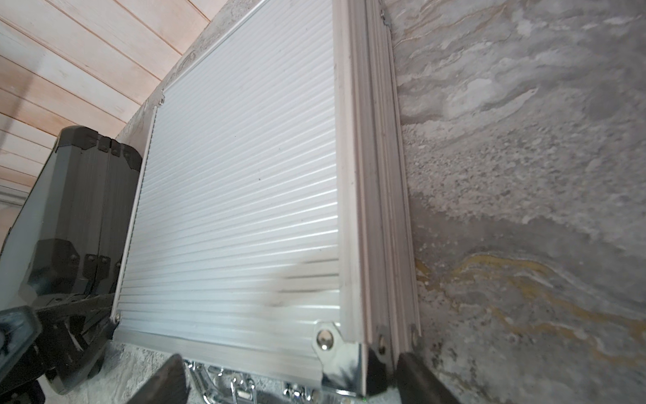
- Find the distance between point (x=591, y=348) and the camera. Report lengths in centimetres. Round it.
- 11cm.
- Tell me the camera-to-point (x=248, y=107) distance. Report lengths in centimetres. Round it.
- 17cm.
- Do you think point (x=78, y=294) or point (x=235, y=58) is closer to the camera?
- Point (x=235, y=58).
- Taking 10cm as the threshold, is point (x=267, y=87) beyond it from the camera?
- Yes.
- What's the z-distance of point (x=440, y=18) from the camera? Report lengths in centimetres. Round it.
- 18cm.
